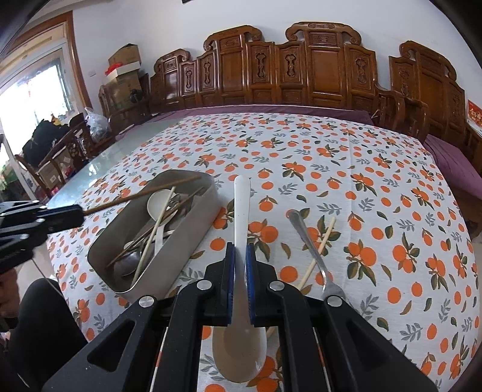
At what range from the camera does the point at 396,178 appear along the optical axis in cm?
27.5

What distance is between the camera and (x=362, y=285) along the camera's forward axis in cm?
16.1

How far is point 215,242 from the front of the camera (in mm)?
246

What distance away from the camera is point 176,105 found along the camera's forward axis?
158.4 centimetres

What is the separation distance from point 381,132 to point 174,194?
2.052 feet

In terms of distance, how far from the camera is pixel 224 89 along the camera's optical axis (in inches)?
50.51

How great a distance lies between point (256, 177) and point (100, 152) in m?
1.759

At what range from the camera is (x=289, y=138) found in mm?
444

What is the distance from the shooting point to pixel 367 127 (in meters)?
0.467

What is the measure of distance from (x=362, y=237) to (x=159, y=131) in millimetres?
812

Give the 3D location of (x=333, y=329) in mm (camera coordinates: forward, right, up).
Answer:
(50, 34, -46)

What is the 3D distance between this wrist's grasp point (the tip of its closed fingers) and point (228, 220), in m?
0.142

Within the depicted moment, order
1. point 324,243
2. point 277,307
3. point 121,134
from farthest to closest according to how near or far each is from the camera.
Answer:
1. point 121,134
2. point 324,243
3. point 277,307

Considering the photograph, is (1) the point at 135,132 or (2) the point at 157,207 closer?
(2) the point at 157,207

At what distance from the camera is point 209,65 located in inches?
48.13

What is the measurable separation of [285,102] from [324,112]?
1.073 feet

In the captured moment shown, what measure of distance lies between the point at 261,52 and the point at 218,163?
118.3cm

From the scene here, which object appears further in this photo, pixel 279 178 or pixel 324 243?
pixel 279 178

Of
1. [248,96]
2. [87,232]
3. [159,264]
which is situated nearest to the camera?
[159,264]

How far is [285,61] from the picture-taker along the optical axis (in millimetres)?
971

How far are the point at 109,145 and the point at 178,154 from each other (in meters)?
1.608

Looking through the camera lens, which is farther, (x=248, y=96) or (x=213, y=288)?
(x=248, y=96)

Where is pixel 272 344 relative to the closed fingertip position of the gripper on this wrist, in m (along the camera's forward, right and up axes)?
(0.011, 0.030, -0.099)

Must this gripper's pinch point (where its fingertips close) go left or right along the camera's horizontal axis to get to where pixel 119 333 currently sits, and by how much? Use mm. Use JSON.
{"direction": "left", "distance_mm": 46}

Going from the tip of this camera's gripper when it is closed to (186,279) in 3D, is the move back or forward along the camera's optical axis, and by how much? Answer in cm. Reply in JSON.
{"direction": "forward", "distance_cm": 8.0}

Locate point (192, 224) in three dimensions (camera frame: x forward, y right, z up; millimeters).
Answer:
(225, -59, -25)

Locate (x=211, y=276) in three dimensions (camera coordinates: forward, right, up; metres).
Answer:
(0.088, -0.014, -0.037)
